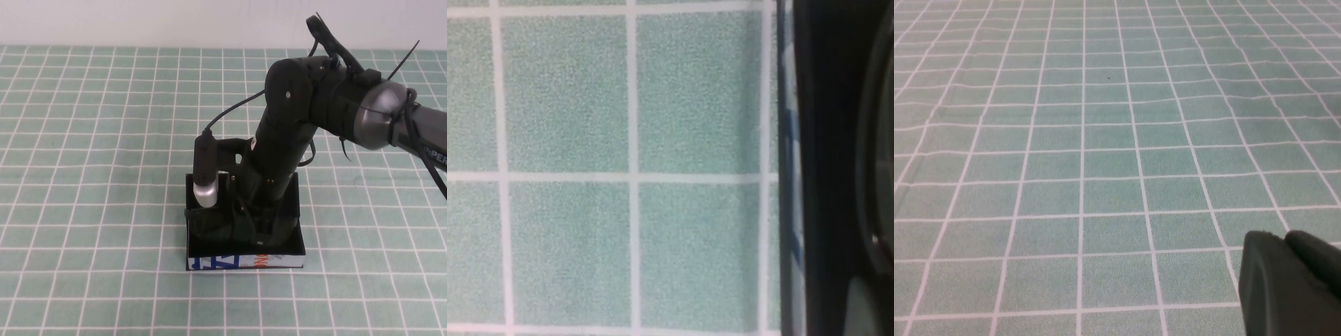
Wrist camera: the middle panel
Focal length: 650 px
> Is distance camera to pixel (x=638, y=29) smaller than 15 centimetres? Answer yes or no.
no
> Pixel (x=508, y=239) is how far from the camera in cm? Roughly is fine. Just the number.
20
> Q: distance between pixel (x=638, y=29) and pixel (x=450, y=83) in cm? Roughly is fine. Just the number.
6
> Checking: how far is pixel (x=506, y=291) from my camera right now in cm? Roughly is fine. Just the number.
20
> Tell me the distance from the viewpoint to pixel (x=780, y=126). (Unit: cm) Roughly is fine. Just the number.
18
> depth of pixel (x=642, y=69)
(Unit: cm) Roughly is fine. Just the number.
19
